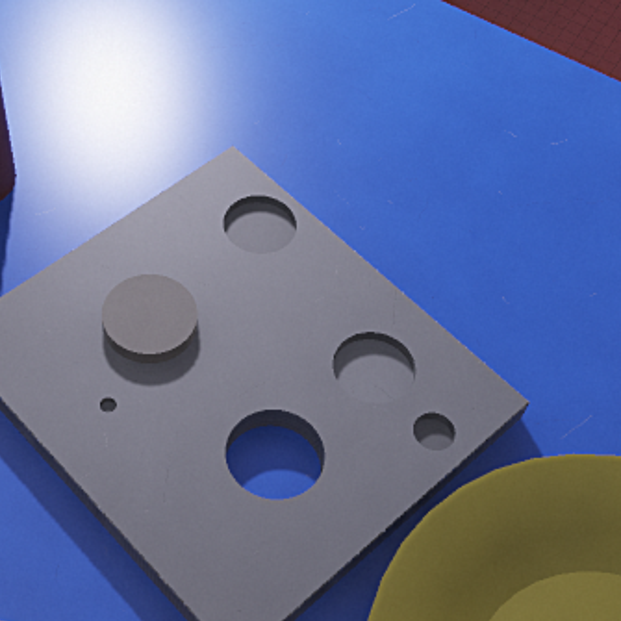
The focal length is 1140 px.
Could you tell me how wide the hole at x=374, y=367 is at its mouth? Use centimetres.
3.6 cm
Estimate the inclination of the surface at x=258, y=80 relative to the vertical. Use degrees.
90°
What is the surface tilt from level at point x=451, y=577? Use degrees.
30°
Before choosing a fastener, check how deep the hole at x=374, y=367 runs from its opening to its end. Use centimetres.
0.6 cm
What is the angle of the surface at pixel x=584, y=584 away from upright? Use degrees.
90°
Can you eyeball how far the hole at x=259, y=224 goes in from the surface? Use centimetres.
0.5 cm
